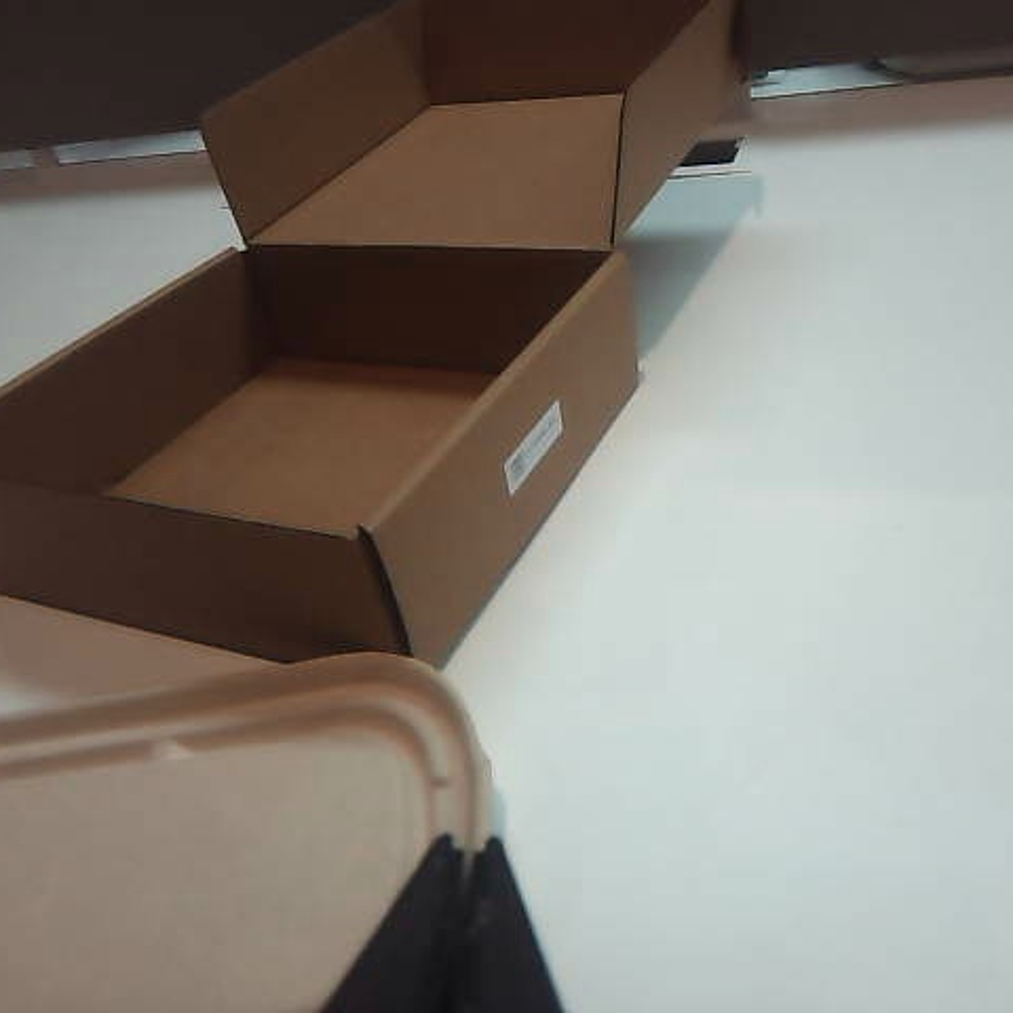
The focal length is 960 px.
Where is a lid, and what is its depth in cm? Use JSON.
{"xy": [452, 121], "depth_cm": 54.6}
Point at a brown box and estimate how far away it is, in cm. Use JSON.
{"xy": [302, 454], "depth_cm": 41.5}
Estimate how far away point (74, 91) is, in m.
0.87
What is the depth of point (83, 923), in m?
0.24
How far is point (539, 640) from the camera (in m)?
0.30
